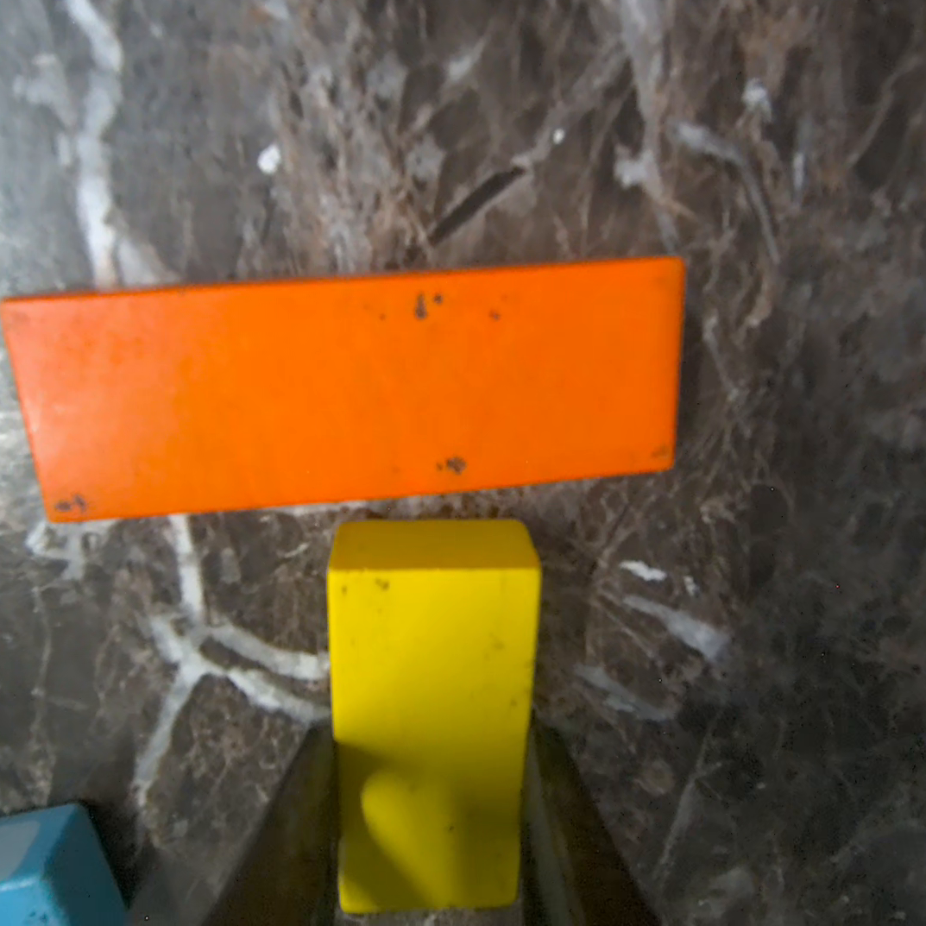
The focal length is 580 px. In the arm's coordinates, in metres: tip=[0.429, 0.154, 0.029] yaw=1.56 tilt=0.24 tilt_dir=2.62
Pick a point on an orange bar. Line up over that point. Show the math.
Orange bar: pixel (303, 392)
Where the gripper would land: (422, 754)
Gap right in the picture ≈ -0.017 m
Gap up in the picture ≈ 0.057 m
Picture right, in the arm's axes = (cos(yaw), sin(yaw)) = (cos(1.56), sin(1.56)) = (0.011, 1.000)
Picture up, in the arm's axes = (-sin(yaw), cos(yaw)) = (-1.000, 0.011)
Move = gap right × picture right + gap up × picture up = -0.017 × (0.011, 1.000) + 0.057 × (-1.000, 0.011) = (-0.057, -0.016) m
New position = tip + move = (0.429, 0.154) + (-0.057, -0.016) = (0.372, 0.138) m
Length of the move = √((-0.057)² + (-0.016)²) = 0.059 m
Lined up before moving (within 0.02 m)? 0.059 ≥ 0.02, so no
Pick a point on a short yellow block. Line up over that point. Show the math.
Short yellow block: pixel (436, 586)
Where the gripper would land: (422, 754)
Gap right in the picture ≈ 0.001 m
Gap up in the picture ≈ 0.032 m
Picture right, in the arm's axes = (cos(yaw), sin(yaw)) = (cos(1.56), sin(1.56)) = (0.011, 1.000)
Picture up, in the arm's axes = (-sin(yaw), cos(yaw)) = (-1.000, 0.011)
Move = gap right × picture right + gap up × picture up = 0.001 × (0.011, 1.000) + 0.032 × (-1.000, 0.011) = (-0.032, 0.001) m
New position = tip + move = (0.429, 0.154) + (-0.032, 0.001) = (0.397, 0.155) m
Length of the move = √((-0.032)² + 0.001²) = 0.032 m
Lined up before moving (within 0.02 m)? 0.032 ≥ 0.02, so no
